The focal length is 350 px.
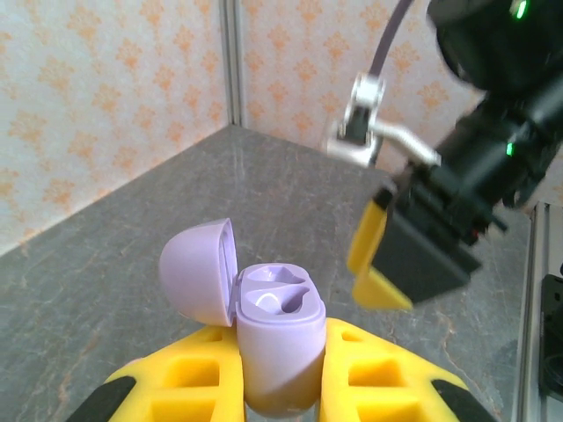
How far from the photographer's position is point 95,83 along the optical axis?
1.983ft

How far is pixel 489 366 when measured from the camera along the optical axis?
40.9cm

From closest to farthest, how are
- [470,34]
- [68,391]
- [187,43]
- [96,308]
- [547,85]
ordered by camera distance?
[470,34]
[547,85]
[68,391]
[96,308]
[187,43]

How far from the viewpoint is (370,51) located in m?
0.688

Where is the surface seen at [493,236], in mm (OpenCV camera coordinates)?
(371, 42, 590)

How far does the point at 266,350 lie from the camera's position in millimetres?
69

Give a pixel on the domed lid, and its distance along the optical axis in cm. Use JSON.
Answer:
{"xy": [199, 273], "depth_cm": 7.0}

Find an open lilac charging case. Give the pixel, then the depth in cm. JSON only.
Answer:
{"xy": [280, 352], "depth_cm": 6.9}

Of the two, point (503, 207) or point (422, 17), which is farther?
point (503, 207)

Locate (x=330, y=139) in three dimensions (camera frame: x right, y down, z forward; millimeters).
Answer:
(36, -49, 235)

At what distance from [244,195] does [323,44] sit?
0.369 metres

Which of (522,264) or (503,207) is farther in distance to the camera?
(503,207)

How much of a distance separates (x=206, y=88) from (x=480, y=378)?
779 mm

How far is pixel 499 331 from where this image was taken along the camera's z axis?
1.461 ft

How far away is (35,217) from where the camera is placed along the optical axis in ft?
1.942

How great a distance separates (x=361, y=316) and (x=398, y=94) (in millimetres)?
469

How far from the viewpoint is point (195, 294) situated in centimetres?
7.1

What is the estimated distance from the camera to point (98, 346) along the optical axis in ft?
1.383

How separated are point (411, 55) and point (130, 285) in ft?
2.084
